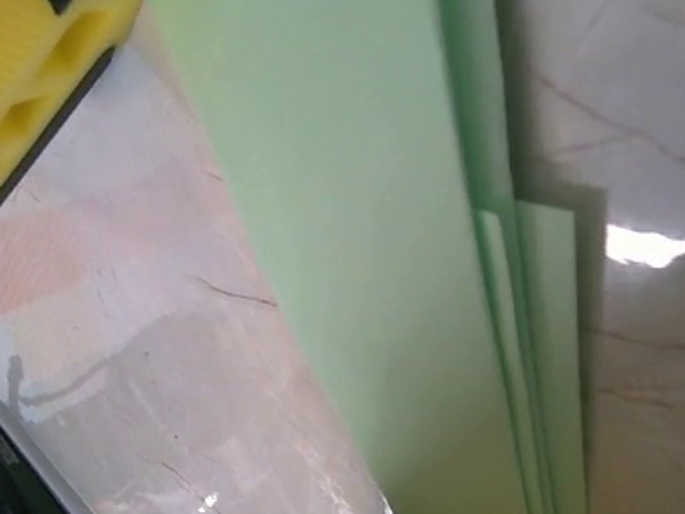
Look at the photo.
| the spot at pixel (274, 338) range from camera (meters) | 0.095 |
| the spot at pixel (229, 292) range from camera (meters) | 0.100 |
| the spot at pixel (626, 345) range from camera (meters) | 0.051 |
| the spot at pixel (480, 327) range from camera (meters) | 0.061 |
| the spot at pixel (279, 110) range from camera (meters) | 0.073 |
